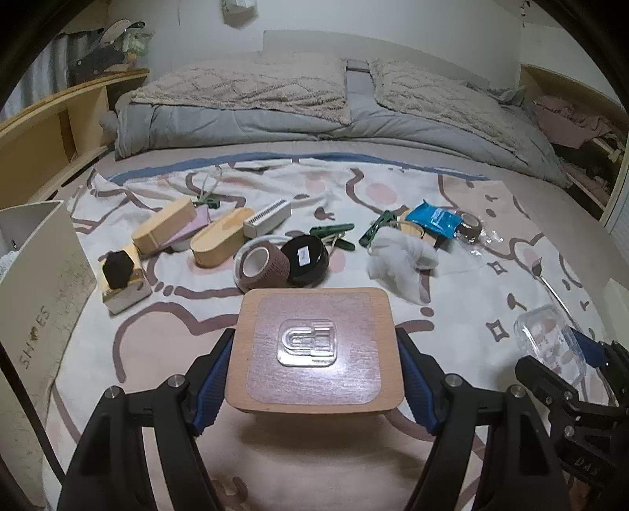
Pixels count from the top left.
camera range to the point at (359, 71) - 71.4 cm
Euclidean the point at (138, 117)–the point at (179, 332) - 68.4 cm
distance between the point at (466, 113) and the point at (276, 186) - 76.1 cm
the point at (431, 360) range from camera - 8.3 cm
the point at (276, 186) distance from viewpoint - 32.9 cm
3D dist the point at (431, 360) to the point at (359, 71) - 105.2 cm
